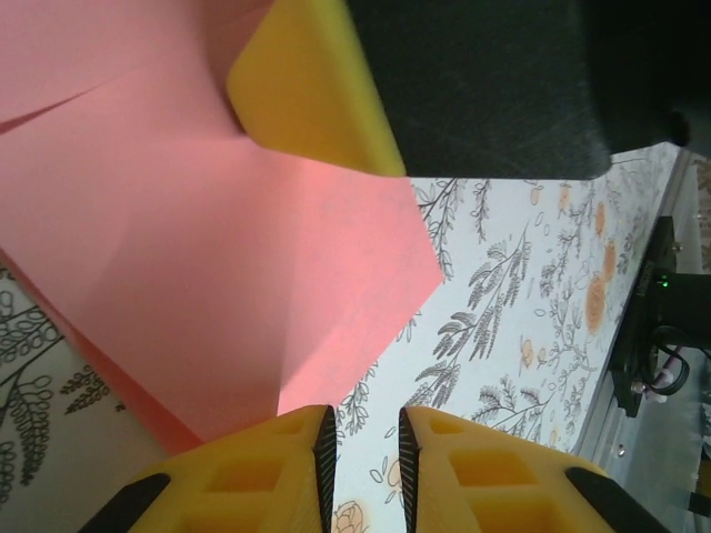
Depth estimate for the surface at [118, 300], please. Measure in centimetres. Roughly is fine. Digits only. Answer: 8
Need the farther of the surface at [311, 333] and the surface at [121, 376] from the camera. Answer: surface at [311, 333]
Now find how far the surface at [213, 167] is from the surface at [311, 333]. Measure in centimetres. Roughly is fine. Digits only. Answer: 5
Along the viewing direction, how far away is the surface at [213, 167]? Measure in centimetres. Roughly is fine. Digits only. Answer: 9
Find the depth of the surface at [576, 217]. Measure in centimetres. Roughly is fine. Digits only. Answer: 25
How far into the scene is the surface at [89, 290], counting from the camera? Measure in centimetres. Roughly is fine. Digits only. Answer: 8
